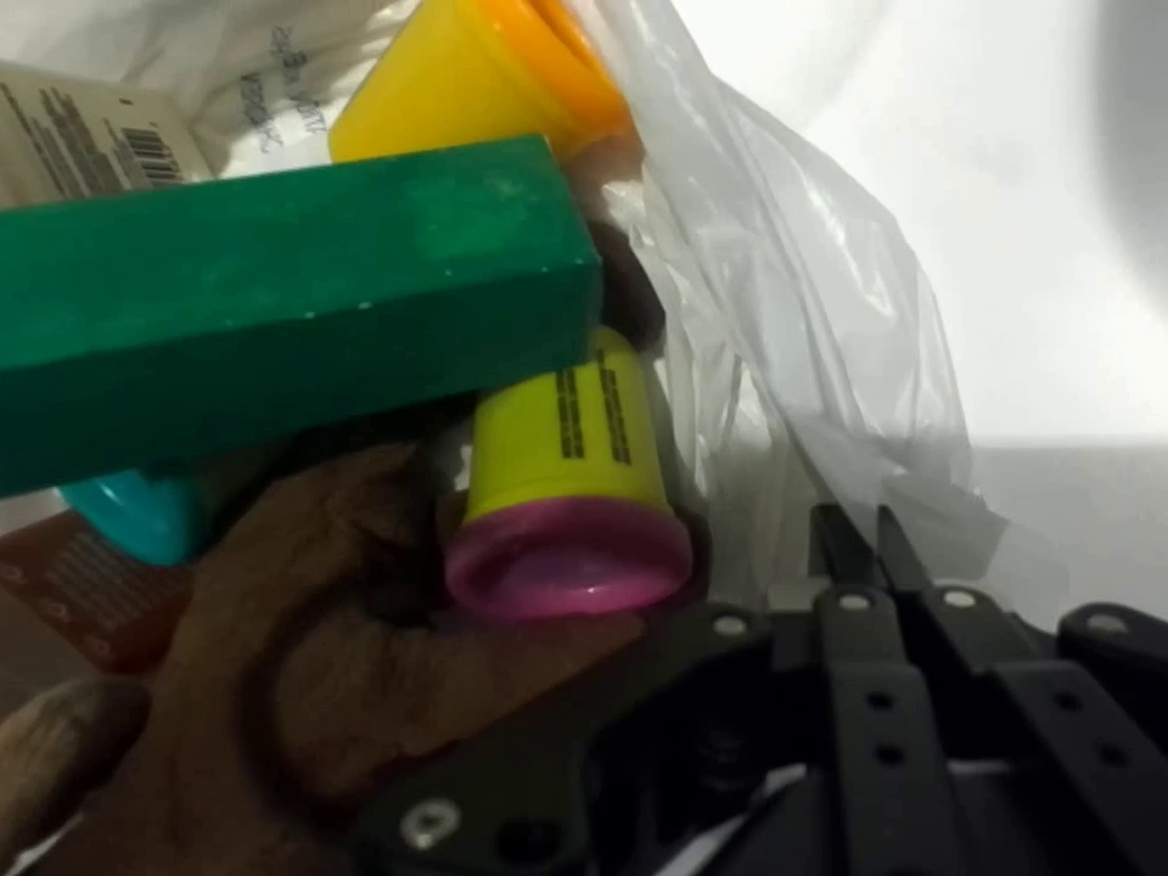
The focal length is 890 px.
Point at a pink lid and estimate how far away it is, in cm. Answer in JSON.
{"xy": [572, 555], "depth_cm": 18.1}
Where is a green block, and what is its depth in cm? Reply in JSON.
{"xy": [187, 320], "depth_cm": 14.1}
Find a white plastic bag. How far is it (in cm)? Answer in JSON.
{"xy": [804, 369], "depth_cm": 18.5}
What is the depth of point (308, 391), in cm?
16.0
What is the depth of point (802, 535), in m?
0.206
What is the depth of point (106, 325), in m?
0.137
